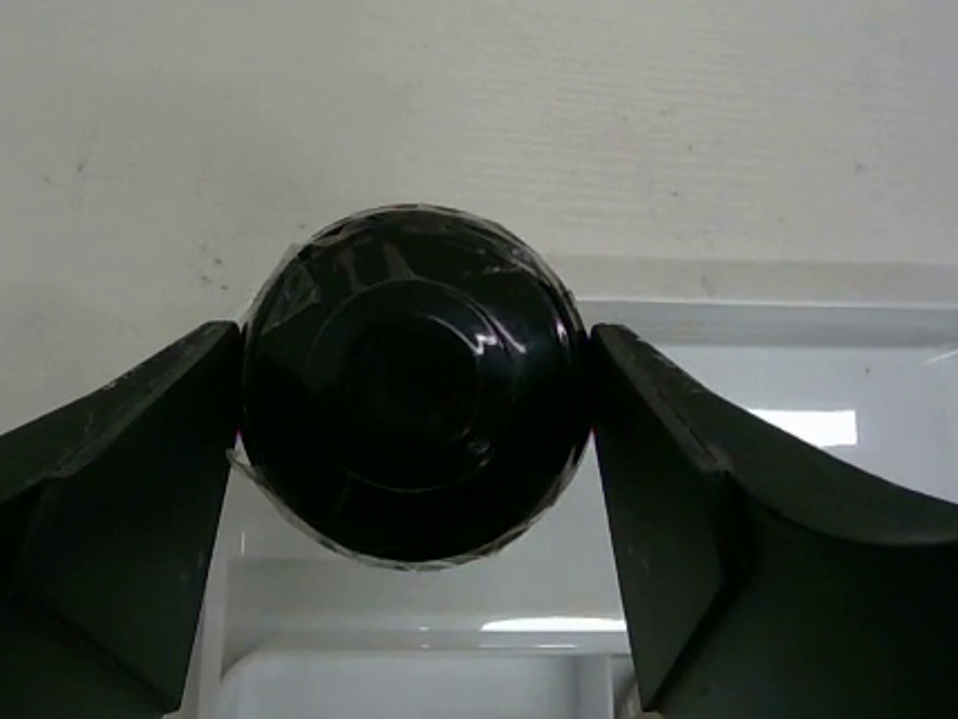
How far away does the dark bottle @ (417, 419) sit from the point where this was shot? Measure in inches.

5

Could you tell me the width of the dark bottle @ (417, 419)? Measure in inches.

2

